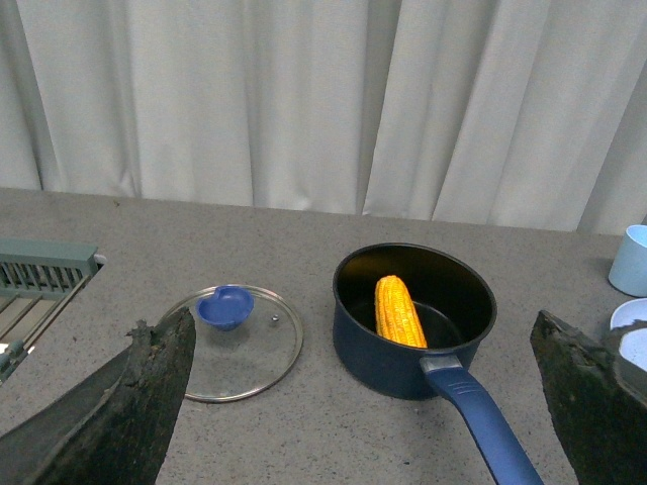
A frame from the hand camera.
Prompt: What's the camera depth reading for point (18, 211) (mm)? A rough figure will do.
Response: 676 mm

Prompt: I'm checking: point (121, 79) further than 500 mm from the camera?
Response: yes

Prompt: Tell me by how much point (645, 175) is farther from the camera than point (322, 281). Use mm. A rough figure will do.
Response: 107 mm

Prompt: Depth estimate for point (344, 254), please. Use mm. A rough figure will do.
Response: 621 mm

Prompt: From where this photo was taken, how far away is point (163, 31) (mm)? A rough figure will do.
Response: 575 mm

